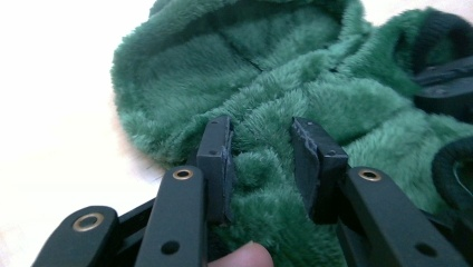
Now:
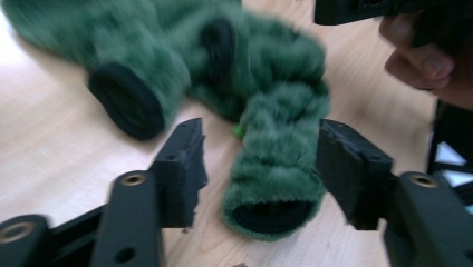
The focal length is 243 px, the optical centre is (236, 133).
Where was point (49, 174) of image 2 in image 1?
out of view
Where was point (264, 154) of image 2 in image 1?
moved
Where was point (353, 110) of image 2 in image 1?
out of view
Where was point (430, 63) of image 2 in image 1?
out of view
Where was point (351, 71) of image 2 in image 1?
out of view
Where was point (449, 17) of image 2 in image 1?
out of view
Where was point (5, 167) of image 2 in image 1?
out of view
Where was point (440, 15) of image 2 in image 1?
out of view
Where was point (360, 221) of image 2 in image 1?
on the gripper
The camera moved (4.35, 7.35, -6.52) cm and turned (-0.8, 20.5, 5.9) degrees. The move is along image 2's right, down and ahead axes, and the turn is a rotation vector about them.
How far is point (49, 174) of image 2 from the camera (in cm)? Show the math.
Same point in image 1: out of view, so can't triangulate
Depth: about 12.0 cm
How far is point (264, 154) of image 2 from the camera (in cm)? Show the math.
Same point in image 1: it moved, so can't triangulate
Depth: about 13.3 cm
